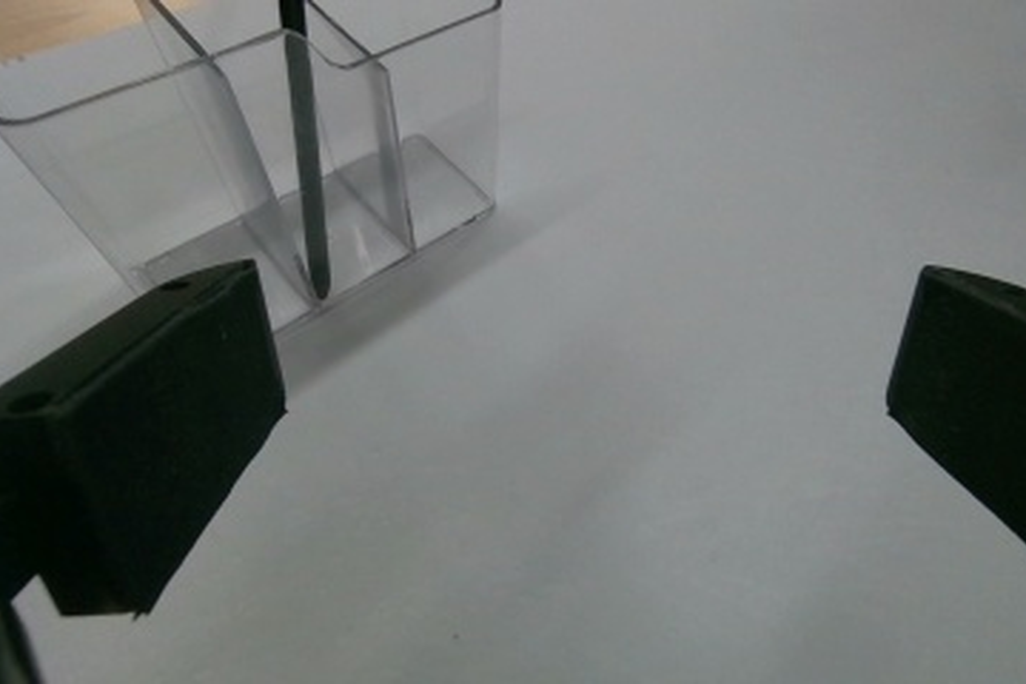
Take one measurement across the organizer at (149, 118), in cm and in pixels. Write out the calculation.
Actual size ≈ 13.7 cm
Edge pixels: (29, 165), (494, 165)
Size in pixels = 494 − 29 = 465 px
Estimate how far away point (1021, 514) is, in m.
0.071
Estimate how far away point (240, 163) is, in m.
0.156
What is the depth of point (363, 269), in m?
0.223
